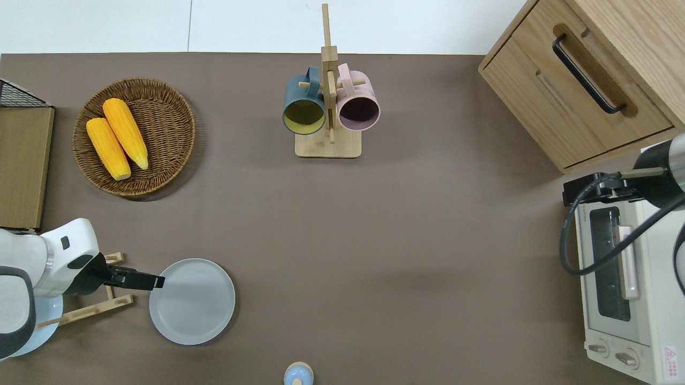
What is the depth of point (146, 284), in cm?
65.3
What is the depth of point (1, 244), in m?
0.474
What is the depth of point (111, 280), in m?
0.618
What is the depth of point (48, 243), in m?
0.536
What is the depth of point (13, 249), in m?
0.484
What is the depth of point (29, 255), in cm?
50.2
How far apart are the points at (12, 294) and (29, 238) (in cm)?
10.3
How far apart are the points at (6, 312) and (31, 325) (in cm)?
3.4
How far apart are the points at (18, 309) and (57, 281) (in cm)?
8.6
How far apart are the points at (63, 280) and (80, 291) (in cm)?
5.0
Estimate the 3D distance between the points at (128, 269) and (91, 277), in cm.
6.7
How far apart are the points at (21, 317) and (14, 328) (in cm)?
1.4
